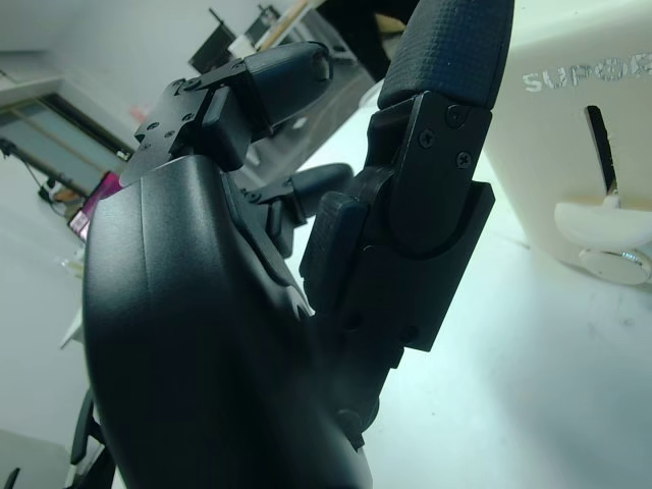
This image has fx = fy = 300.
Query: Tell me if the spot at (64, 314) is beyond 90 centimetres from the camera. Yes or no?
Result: Yes
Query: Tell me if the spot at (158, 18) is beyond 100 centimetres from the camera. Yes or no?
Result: Yes
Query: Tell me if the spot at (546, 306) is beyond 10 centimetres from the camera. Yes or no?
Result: Yes
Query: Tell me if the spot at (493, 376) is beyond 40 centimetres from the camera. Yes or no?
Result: No
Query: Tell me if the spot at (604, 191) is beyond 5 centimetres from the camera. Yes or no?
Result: Yes
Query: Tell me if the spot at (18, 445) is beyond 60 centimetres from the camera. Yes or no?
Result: Yes
